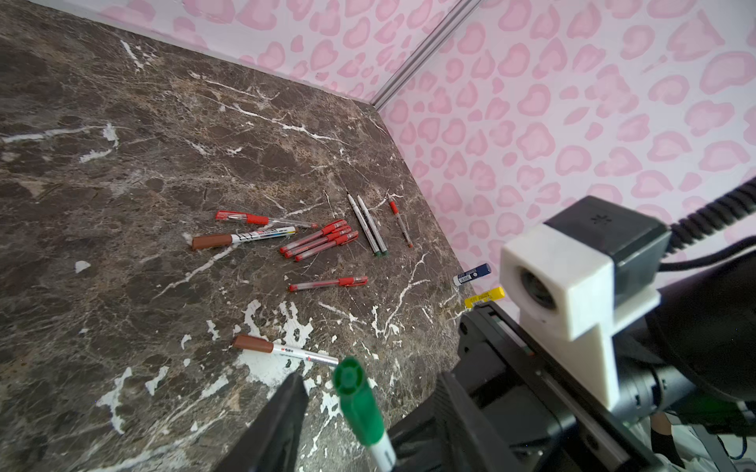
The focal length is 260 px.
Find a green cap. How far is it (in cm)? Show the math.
Pixel: (371, 428)
Endpoints: (341, 408), (372, 396)
Span in pixels = √((372 - 341)² + (408 - 396)²) = 33 px
True span ≈ 1.2 cm
Distance = focal length · true span / span in pixels = 260 · 1.2 / 33 = 9.5 cm
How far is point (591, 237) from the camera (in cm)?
9.9
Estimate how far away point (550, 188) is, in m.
0.69
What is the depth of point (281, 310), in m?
0.33
